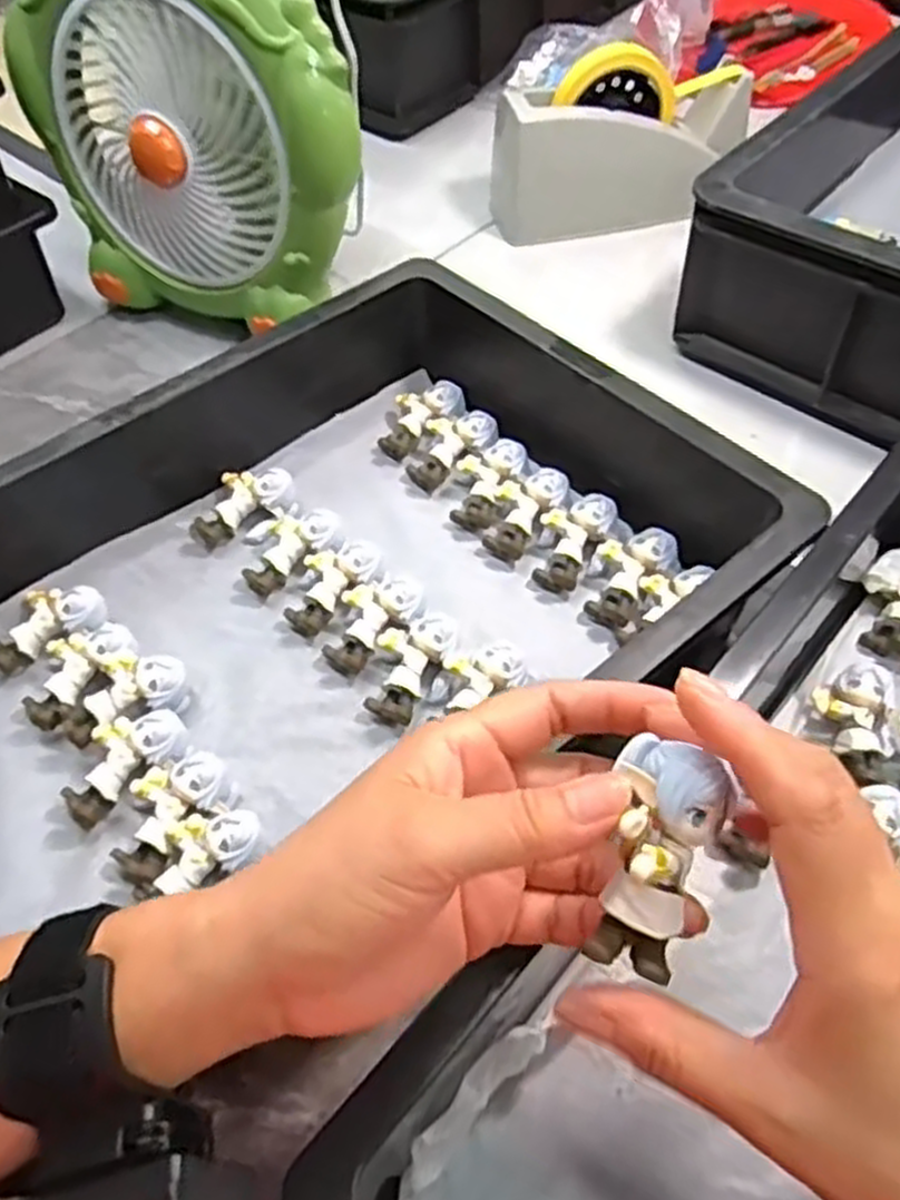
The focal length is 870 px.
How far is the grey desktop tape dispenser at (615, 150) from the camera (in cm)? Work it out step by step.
Endpoints: (492, 137), (746, 137)
Actual size ≈ 20.5 cm
Apparent size = 746 - 492 = 254 px
Depth = focal length * actual size / apparent size = 870 * 20.5 / 254 = 70.2 cm
